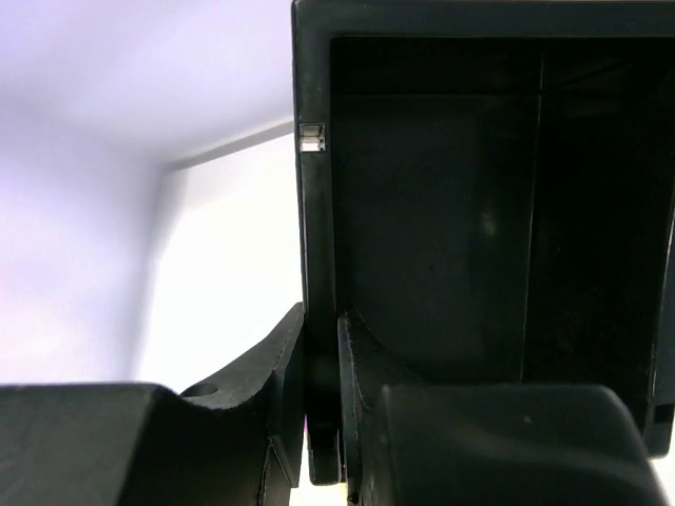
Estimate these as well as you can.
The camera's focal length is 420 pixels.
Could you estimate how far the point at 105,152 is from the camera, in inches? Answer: 30.6 in, roughly.
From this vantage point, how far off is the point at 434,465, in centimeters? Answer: It's about 3.0 cm away.
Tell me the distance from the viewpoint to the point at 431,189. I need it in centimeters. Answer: 18.5 cm, roughly.
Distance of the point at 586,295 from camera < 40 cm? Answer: Yes.
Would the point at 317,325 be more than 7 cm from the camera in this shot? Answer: Yes.
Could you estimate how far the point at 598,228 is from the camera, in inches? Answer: Depth: 6.3 in.
